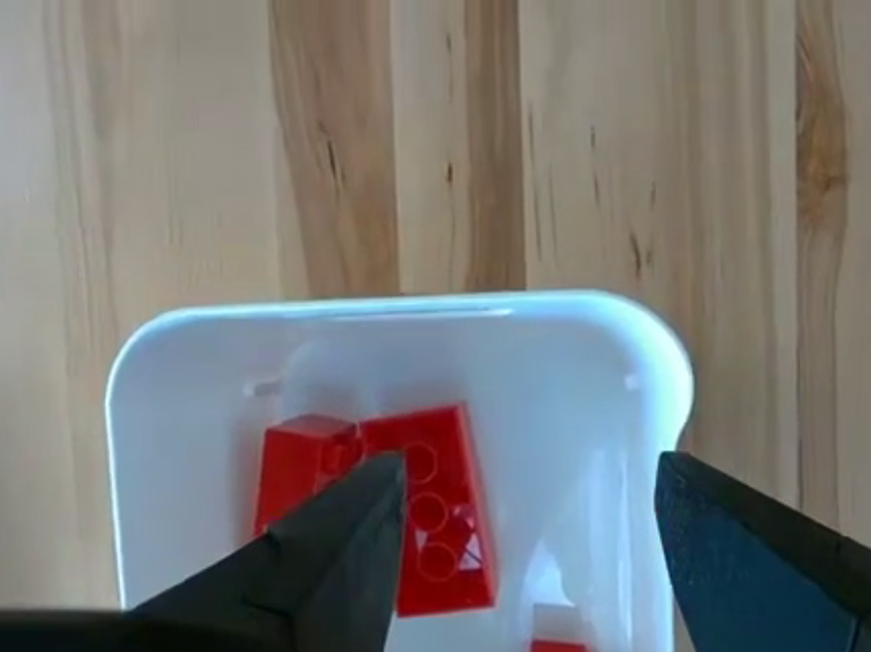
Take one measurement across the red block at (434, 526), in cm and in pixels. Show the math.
Physical size ~ 6.4 cm
Edge pixels: (412, 415), (452, 610)
Apparent size = sqrt((452 - 412)**2 + (610 - 415)**2) = 199 px
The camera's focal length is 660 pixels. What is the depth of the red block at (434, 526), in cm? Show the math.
Distance = focal length * physical size / apparent size = 660 * 6.4 / 199 = 21.2 cm
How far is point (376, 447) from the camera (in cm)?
21.4
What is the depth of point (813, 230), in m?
0.216
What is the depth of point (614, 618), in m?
0.229
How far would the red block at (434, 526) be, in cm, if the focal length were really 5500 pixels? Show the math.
Distance = focal length * physical size / apparent size = 5500 * 6.4 / 199 = 176.9 cm
